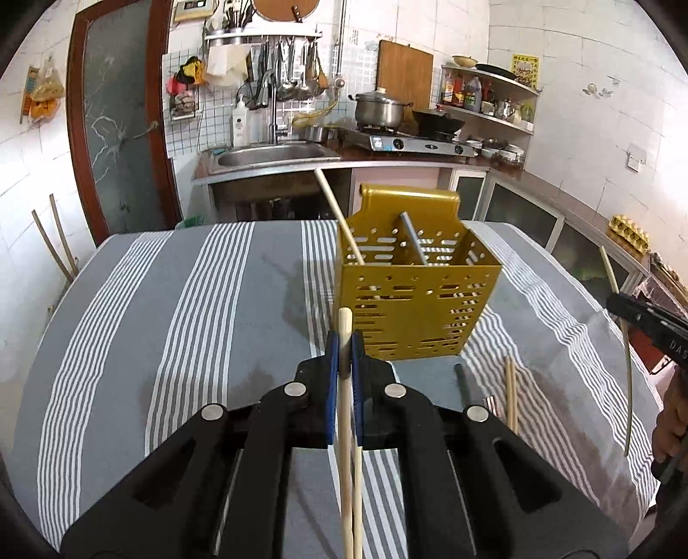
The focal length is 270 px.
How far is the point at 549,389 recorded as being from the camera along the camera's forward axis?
9.18 inches

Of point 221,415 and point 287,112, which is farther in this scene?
point 287,112

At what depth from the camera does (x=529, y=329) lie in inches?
12.36

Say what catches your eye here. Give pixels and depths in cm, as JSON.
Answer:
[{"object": "chopstick", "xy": [345, 387], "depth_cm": 10.6}, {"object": "yellow holder", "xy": [413, 310], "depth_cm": 23.2}, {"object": "striped cloth", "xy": [207, 310], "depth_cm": 30.6}]

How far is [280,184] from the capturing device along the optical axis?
973 mm

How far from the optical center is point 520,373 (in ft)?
0.844

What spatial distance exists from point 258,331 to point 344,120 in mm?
1425

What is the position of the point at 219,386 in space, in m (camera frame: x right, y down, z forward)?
(-0.124, 0.113, 0.229)

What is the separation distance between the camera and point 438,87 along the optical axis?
4.740ft

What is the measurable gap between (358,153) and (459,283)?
1009mm

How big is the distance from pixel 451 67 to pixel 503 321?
1.875m

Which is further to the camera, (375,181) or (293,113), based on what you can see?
(293,113)

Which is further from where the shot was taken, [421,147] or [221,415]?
[421,147]

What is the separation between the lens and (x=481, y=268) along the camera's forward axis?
0.691 feet

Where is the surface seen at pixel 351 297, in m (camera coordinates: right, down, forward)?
(0.007, 0.019, 0.217)

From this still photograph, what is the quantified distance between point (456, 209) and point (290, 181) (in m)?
0.846

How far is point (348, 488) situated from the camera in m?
0.085

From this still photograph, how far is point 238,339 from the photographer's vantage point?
0.914ft
